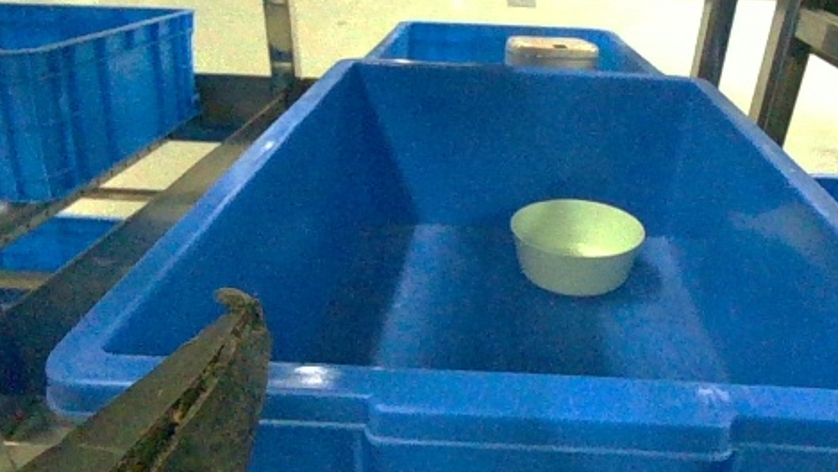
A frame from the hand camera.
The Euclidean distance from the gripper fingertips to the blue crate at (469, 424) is 6 in.
